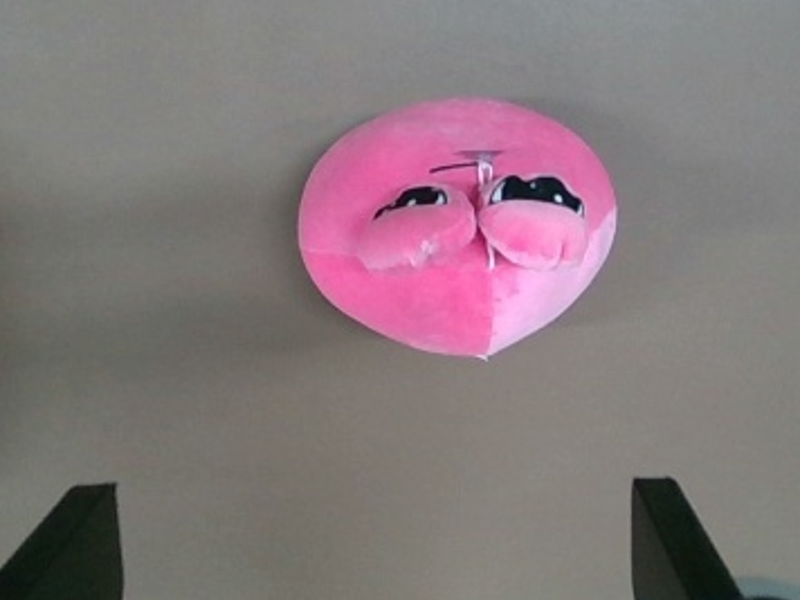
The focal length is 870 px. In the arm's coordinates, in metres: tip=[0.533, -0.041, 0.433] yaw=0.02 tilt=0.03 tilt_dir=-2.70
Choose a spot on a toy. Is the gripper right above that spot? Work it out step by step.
Toy: pixel (457, 216)
Spot straight below the gripper: (419, 242)
Error right in the image ≈ 0.017 m
Error up in the image ≈ 0.010 m
Image right, in the arm's axes = (cos(yaw), sin(yaw)) = (cos(0.02), sin(0.02)) = (1.000, 0.020)
Image up, in the arm's axes = (-sin(yaw), cos(yaw)) = (-0.020, 1.000)
Move = error right × image right + error up × image up = 0.017 × (1.000, 0.020) + 0.010 × (-0.020, 1.000) = (0.017, 0.010) m
Goal = tip + move = (0.533, -0.041) + (0.017, 0.010) = (0.550, -0.031) m
Distance to move = √(0.017² + 0.010²) = 0.01972 m
Lined up (within 0.02 m)? 0.01972 < 0.02, so yes
